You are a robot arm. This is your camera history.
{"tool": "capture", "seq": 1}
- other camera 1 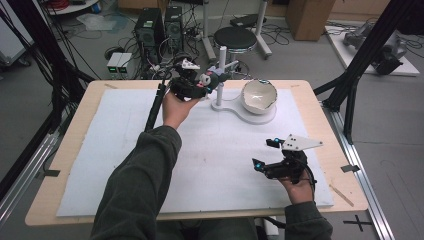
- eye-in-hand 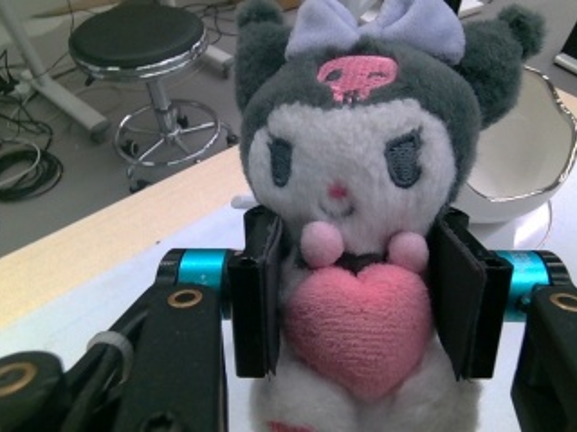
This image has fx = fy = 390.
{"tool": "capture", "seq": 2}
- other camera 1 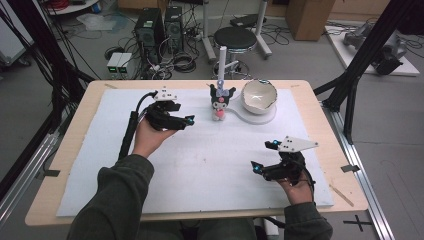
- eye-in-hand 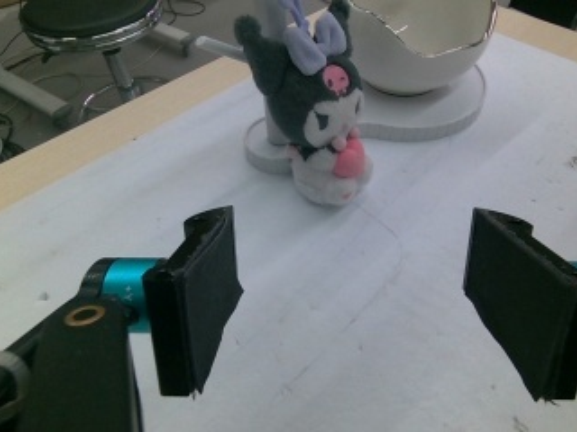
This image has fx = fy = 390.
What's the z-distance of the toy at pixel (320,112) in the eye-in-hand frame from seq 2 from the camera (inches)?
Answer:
About 9.2 in.
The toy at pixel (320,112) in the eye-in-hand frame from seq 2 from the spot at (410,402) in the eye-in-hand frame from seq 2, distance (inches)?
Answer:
About 6.7 in.
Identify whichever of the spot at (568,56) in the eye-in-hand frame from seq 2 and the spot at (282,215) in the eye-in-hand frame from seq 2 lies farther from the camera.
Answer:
The spot at (568,56) in the eye-in-hand frame from seq 2.
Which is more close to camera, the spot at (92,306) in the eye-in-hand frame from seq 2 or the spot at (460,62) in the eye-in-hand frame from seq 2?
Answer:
The spot at (92,306) in the eye-in-hand frame from seq 2.
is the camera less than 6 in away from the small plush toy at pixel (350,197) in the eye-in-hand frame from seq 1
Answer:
Yes.
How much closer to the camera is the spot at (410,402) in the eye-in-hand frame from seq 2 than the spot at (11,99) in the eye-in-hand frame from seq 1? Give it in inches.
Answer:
50.5 in.
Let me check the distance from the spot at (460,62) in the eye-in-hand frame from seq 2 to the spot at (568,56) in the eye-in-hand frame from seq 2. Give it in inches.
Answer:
About 9.8 in.
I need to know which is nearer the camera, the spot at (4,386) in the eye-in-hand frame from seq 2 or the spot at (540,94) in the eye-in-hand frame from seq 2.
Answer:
The spot at (4,386) in the eye-in-hand frame from seq 2.
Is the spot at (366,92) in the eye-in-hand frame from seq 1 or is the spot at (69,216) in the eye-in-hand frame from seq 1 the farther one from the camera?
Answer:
The spot at (69,216) in the eye-in-hand frame from seq 1.
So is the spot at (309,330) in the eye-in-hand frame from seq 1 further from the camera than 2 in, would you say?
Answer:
Yes.
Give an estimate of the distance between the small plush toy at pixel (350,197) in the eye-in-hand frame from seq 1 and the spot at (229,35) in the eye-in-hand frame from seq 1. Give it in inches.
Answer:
About 76.3 in.
